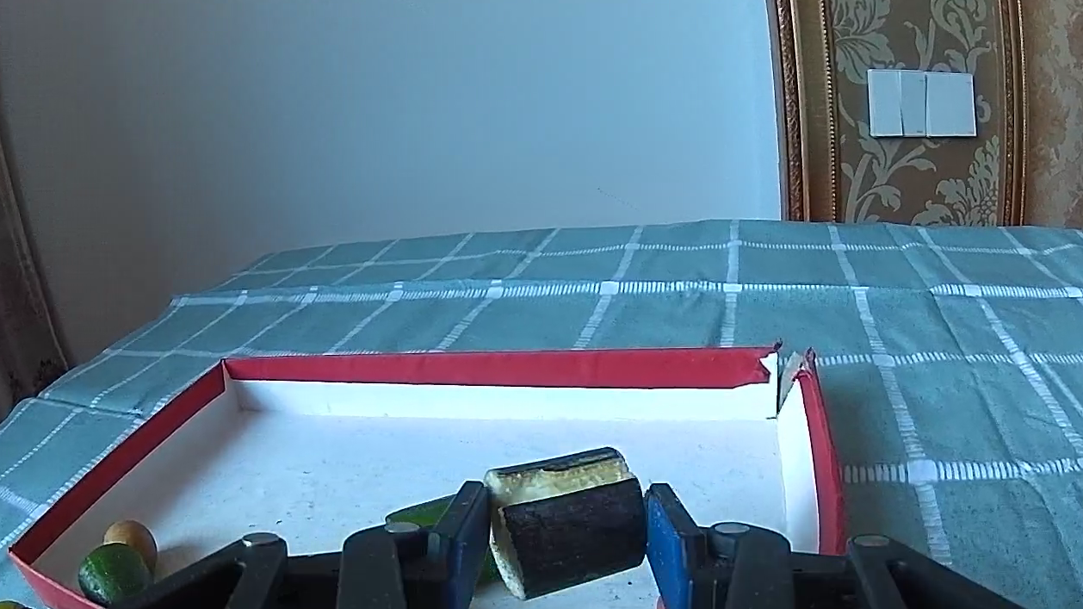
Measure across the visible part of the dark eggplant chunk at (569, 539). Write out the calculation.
Actual size ≈ 2.7 cm
Opposite edges: (554, 459), (578, 585)
Size in the image = √((578 - 554)² + (585 - 459)²) = 128 px
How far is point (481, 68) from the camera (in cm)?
78.3
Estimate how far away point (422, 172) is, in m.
0.840
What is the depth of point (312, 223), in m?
0.870
